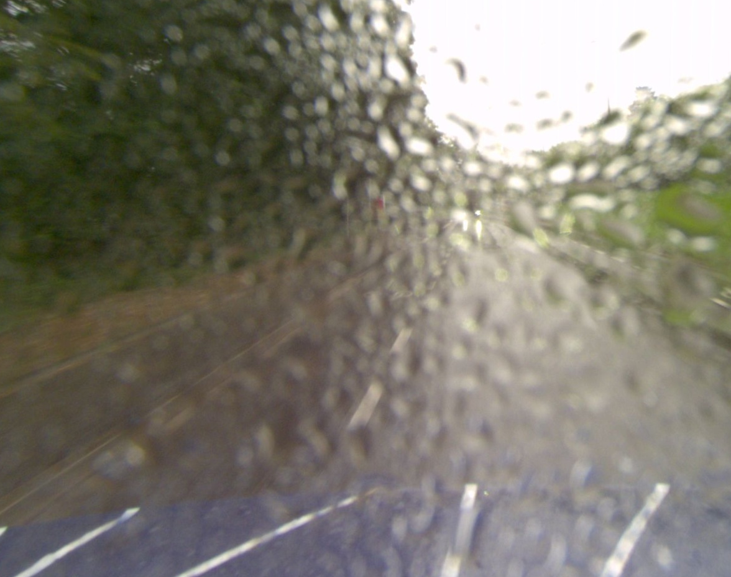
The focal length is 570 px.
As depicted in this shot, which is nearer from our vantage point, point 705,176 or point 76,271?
point 76,271

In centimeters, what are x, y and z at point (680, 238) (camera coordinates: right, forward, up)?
(807, 1324, 120)

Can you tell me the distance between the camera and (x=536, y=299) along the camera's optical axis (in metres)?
8.77

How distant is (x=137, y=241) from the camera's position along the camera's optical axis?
934 centimetres

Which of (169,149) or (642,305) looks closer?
(642,305)

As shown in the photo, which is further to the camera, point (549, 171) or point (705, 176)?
point (549, 171)

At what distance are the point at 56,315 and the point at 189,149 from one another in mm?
3415

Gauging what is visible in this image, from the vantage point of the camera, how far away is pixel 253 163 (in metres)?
12.0

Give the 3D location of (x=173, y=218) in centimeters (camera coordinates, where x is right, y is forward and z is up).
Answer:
(-315, 1039, 127)

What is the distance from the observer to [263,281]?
38.7ft

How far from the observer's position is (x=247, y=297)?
9.97m

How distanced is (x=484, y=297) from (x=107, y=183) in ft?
19.3

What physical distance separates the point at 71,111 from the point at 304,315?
4.44m

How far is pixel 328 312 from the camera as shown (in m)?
8.89

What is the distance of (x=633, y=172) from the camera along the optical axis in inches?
950

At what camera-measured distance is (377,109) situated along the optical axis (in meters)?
16.6

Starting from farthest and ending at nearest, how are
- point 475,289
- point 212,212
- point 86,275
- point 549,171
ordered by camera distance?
1. point 549,171
2. point 212,212
3. point 475,289
4. point 86,275

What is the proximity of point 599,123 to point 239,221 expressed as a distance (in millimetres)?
25040

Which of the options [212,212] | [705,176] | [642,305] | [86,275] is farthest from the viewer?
[705,176]

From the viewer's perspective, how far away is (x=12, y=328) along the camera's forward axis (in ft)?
22.5

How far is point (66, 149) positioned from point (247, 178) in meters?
5.70

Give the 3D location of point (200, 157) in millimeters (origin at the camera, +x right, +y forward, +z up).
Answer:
(-2696, 10082, 2282)

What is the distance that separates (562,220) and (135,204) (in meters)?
25.7
